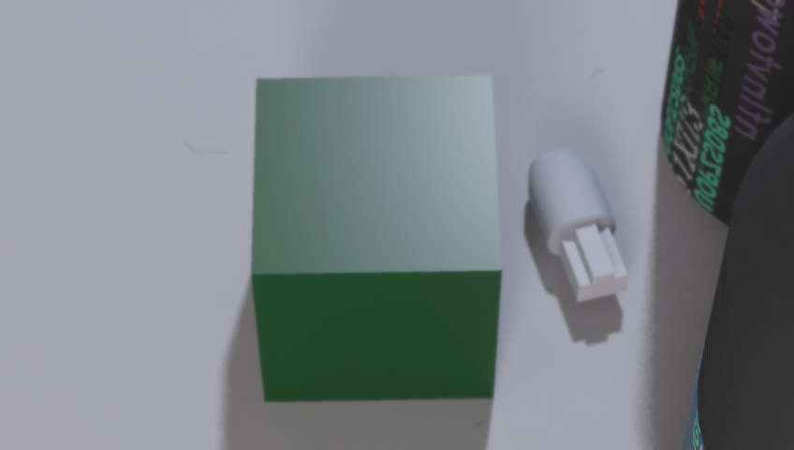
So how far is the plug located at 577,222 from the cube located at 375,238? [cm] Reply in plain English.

Roughly 6.7 centimeters.

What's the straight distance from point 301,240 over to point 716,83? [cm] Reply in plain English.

The distance is about 10.0 centimeters.

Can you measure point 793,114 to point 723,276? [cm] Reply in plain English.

approx 2.4 centimeters

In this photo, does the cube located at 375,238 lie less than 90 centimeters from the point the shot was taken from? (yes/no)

yes

